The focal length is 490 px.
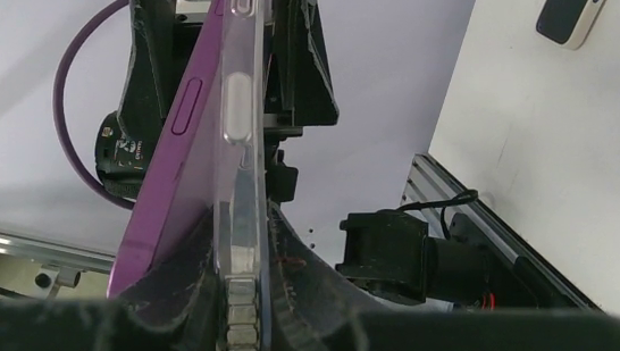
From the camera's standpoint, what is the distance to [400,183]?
83.1cm

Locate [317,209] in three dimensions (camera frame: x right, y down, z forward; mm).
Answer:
(10, 57, 838)

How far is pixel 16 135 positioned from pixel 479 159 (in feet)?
2.310

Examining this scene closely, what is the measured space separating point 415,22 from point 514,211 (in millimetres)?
362

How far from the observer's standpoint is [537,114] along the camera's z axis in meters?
0.501

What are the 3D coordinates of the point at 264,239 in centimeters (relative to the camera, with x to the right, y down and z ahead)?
(-1.0, 1.3, 10.2)

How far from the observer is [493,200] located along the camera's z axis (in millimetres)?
550

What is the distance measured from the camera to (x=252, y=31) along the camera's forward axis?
0.120 metres

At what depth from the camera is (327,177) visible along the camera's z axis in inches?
32.31

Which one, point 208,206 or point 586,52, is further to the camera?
point 586,52

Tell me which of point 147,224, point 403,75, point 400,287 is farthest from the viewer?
point 403,75

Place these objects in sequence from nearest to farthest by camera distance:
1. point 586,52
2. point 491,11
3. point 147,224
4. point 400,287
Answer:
point 147,224, point 586,52, point 400,287, point 491,11

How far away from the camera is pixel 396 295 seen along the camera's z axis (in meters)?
0.503

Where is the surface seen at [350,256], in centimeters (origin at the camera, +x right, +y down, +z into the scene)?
(3.8, 8.0, 50.4)

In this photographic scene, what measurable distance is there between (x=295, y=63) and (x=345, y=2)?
578 millimetres

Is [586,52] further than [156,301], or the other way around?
[586,52]

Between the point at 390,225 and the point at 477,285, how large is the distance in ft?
0.347

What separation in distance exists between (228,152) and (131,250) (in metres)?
0.029

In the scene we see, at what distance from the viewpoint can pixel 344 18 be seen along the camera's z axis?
0.740 metres

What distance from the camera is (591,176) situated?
0.410 metres

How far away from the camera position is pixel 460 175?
0.639 m

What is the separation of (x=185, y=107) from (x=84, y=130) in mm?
732

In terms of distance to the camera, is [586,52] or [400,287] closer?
[586,52]
